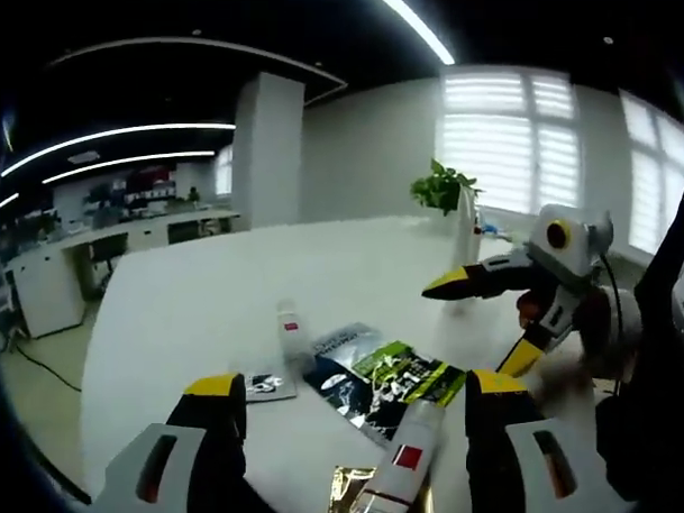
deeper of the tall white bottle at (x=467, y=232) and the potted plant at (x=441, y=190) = the potted plant
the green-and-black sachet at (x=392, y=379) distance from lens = 200 millimetres
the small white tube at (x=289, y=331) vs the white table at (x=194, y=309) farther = the white table
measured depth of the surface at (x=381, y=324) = 309 millimetres
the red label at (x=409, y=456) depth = 96 millimetres
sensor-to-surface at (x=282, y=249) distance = 705 millimetres
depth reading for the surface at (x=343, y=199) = 3644 millimetres
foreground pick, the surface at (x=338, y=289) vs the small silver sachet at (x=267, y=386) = the small silver sachet at (x=267, y=386)
